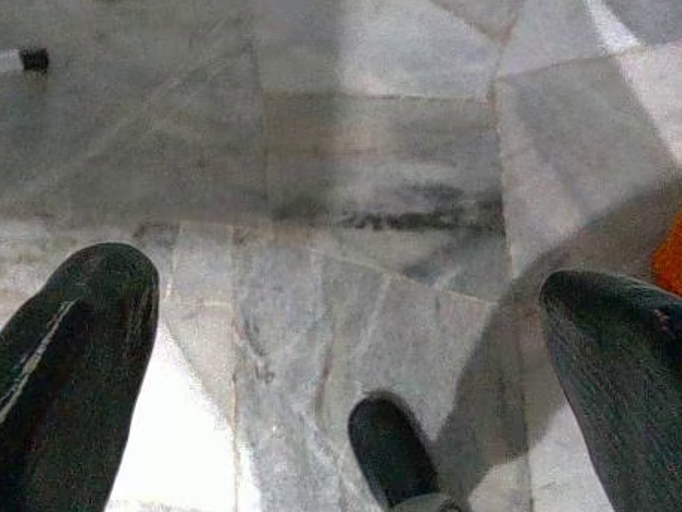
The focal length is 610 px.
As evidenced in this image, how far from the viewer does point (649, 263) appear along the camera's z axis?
2.255 feet

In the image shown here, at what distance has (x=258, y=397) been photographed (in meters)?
0.66

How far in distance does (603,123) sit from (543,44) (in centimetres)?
11.9

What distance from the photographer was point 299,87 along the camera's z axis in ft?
2.36

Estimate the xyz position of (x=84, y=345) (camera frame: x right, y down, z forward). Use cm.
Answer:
(-3.0, 1.1, 6.9)

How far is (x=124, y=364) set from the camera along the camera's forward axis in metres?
0.09

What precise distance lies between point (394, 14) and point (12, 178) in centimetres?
50.6

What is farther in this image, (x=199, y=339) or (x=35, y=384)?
(x=199, y=339)

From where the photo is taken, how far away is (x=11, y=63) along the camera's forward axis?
2.338 ft

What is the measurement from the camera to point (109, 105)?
724mm

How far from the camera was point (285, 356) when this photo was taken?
664 mm

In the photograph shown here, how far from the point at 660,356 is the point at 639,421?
1.2cm

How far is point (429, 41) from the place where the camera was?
0.73 m

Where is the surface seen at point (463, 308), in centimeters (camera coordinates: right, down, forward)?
(13.4, 5.7, 67.1)

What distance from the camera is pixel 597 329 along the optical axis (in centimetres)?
8.5

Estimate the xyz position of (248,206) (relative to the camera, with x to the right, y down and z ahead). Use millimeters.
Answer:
(-108, -57, 694)

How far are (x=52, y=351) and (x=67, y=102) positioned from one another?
0.76 m

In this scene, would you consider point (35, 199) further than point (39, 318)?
Yes

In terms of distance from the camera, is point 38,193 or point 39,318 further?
point 38,193

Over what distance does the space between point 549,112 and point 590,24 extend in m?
0.13

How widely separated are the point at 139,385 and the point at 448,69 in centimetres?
69.4
